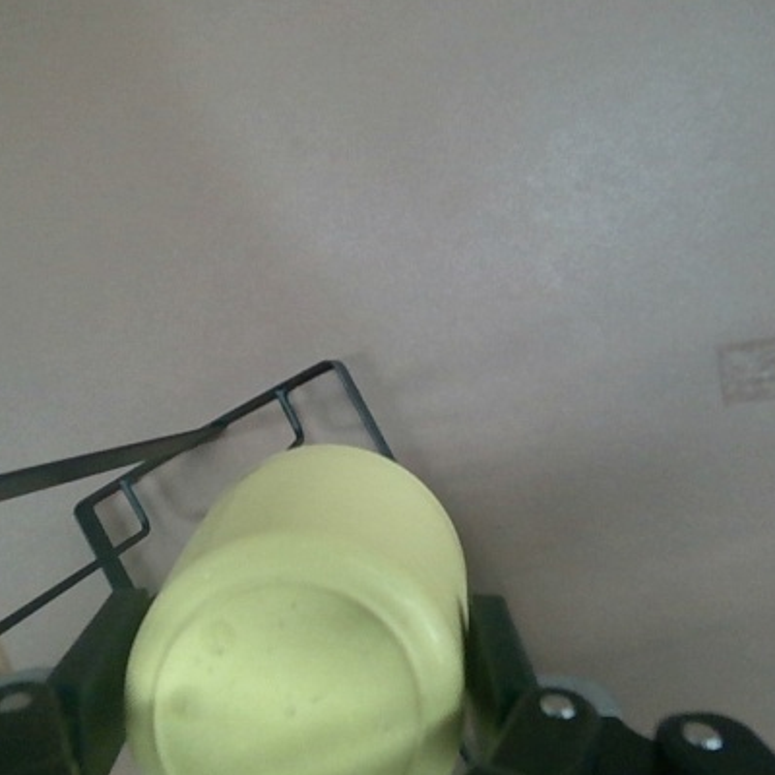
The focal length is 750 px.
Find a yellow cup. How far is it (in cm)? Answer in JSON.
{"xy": [295, 684], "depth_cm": 12.2}
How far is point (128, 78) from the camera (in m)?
0.327
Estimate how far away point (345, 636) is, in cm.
12.2
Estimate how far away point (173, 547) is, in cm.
32.0
